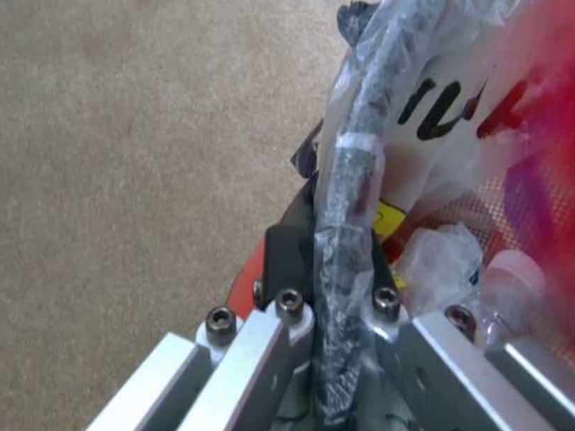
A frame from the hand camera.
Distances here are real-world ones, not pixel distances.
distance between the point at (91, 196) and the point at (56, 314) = 12.3 centimetres
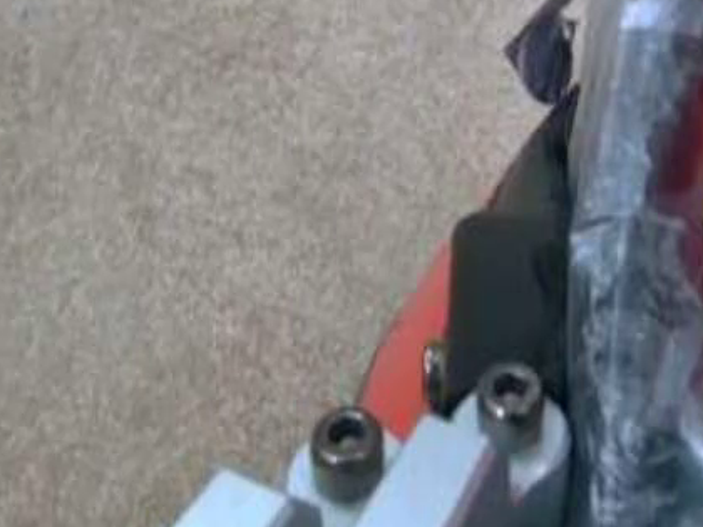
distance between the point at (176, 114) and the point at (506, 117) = 18.3 centimetres
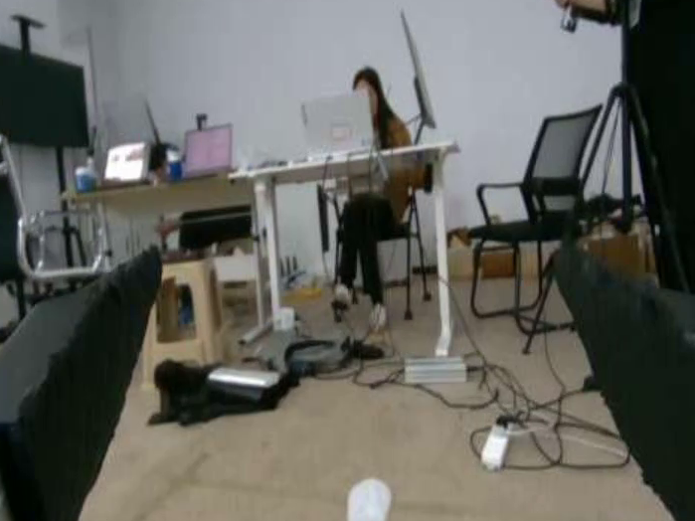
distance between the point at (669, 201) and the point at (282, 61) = 361.1 centimetres
